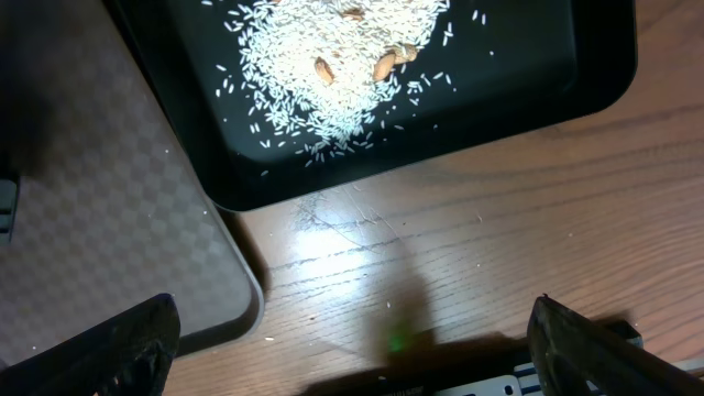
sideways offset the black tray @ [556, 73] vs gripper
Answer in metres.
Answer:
Roughly 0.140 m to the right for the black tray @ [556, 73].
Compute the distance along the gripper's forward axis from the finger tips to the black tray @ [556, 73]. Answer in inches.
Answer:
7.2 in ahead.
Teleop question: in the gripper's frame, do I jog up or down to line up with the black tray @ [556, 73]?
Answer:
In the end effector's frame, pointing straight at the black tray @ [556, 73] requires the gripper to move up.
